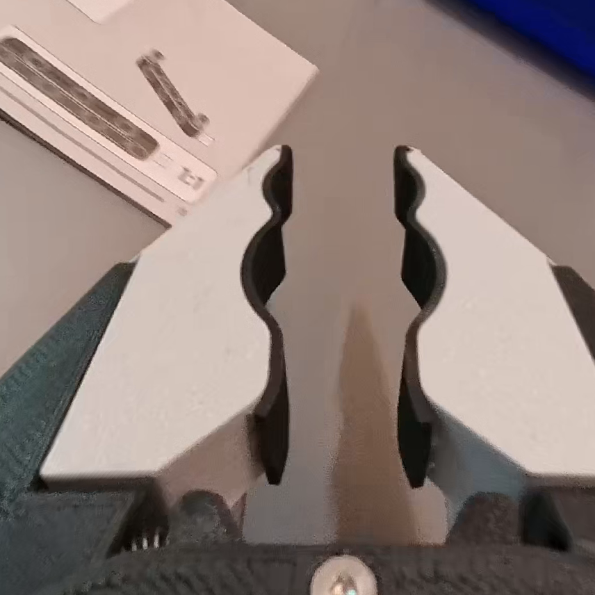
Pixel [315, 350] sits 7.0in from the camera.
Of pixel [573, 176] and pixel [283, 327], the one with the larger depth is pixel [573, 176].
The range from the camera to pixel [587, 249] is 10.0in.
